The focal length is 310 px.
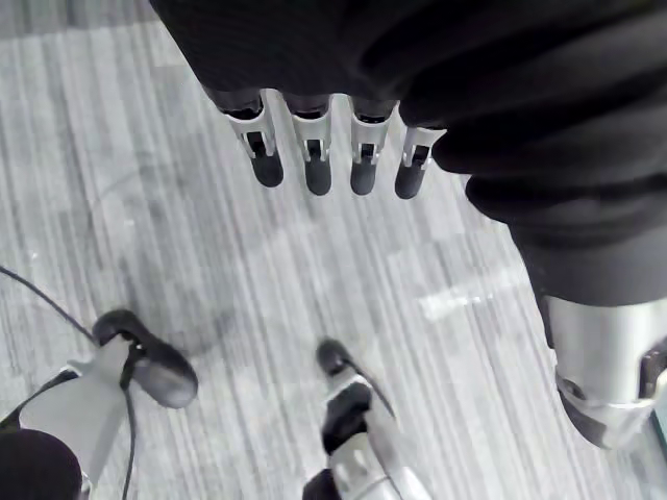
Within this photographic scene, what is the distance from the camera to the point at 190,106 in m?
0.592

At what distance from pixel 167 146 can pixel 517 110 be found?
64.8 centimetres

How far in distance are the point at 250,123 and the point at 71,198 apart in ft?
1.894

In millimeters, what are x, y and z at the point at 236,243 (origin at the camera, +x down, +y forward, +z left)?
(-29, 587, 202)

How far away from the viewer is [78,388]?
13.37 inches

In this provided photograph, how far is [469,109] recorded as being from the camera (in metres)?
0.074

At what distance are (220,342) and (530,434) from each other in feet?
2.171

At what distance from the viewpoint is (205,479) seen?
1.789ft

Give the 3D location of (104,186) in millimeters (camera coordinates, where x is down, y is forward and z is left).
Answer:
(-125, 548, 417)

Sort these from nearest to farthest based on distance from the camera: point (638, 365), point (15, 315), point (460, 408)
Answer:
point (638, 365) → point (15, 315) → point (460, 408)

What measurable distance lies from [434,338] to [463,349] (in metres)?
0.070

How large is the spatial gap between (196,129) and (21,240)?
339mm

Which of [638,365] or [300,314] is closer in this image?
[638,365]

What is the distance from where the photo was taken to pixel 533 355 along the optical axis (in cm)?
69.1

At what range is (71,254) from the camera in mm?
524

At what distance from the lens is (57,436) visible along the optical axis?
274 mm

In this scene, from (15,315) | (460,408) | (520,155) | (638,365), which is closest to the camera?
(520,155)

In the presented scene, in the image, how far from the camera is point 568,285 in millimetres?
89

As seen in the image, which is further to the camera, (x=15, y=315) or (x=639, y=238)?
(x=15, y=315)

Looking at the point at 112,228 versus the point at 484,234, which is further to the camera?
the point at 484,234

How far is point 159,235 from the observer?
569mm

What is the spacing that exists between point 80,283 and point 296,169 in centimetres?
42.1

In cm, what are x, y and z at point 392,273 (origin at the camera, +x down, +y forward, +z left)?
(3.0, 64.2, -9.9)
